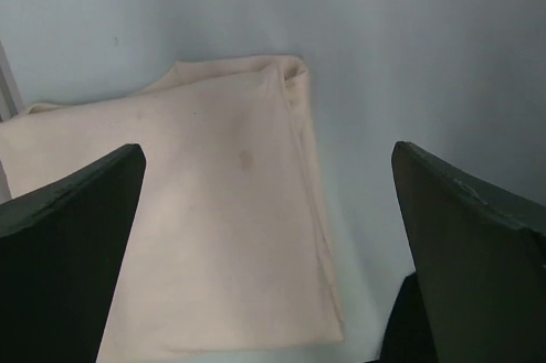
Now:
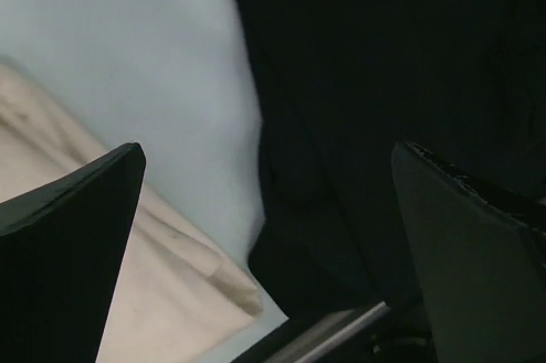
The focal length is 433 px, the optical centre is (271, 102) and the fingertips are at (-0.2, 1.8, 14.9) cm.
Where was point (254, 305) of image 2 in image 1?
[341, 329]
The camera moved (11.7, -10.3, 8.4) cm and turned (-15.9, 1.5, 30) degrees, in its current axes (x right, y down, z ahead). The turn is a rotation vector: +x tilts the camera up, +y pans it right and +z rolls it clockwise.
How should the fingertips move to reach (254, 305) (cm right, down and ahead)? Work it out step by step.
In image 1: (341, 329)
Lens distortion: small
Corrected for the turn = (341, 329) rotated by (15.9, -1.5, -30) degrees = (390, 141)
Parallax in y = 141 - 305 = -164 px
Pixels from centre = 141 - 102 = 39 px
Depth = (focal length * move down - pixels from centre * move ahead) / parallax = (433 * (-10.3) - 39 * 8.4) / (-164) = (-4459.9 - 327.6) / (-164) = -4787.5 / (-164) = 29.2 cm
Right of the camera = (x - centre x) * depth / focal length = (254 - 271) * 29.2 / 433 = -1.1 cm
Down from the camera = (y - centre y) * depth / focal length = (305 - 102) * 29.2 / 433 = 13.7 cm
Offset = (right, down, depth) - fingertips = (-1.1, 13.7, 29.2) - (-0.2, 1.8, 14.9) = (-0.9, 11.9, 14.3) cm
Would closing now pinch that exact spot? no
